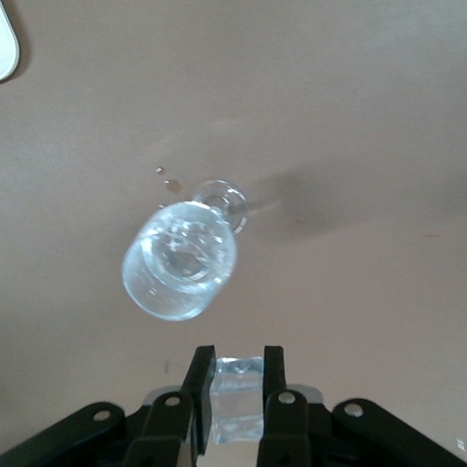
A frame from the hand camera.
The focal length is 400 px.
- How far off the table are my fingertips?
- about 0.299m
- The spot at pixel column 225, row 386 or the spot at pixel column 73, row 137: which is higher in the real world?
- the spot at pixel column 225, row 386
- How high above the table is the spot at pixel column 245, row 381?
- about 0.314m
